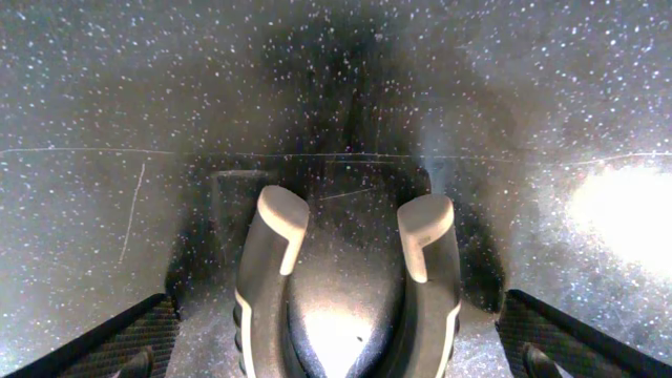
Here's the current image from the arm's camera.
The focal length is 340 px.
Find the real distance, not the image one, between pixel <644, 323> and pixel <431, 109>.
approximately 0.094 metres
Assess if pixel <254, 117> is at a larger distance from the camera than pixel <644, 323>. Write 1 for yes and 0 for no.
0
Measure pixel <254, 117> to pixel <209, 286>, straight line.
approximately 0.049 metres
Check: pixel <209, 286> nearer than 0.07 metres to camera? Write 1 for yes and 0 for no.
0
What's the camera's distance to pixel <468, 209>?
approximately 0.088 metres
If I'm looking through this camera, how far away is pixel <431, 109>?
approximately 0.080 metres
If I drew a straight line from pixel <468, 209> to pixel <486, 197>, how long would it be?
approximately 0.005 metres
